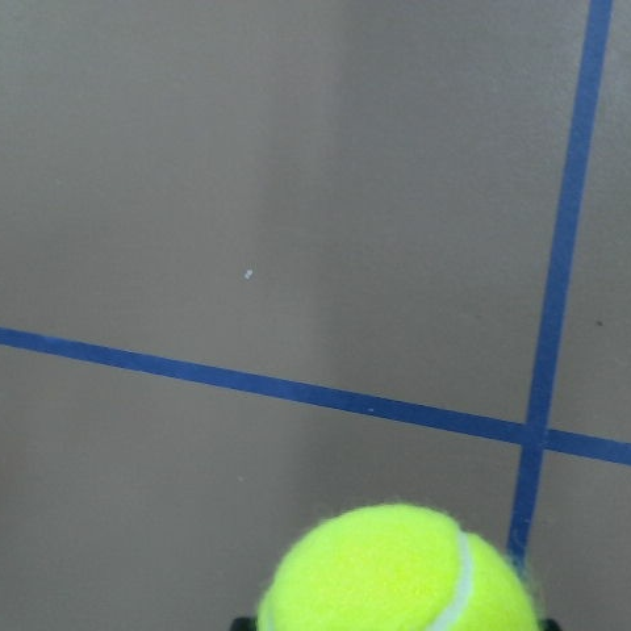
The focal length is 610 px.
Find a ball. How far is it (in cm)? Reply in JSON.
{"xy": [387, 565], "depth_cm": 13.5}
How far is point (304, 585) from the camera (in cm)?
13.7
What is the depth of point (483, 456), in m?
0.29
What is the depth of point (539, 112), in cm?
29.0
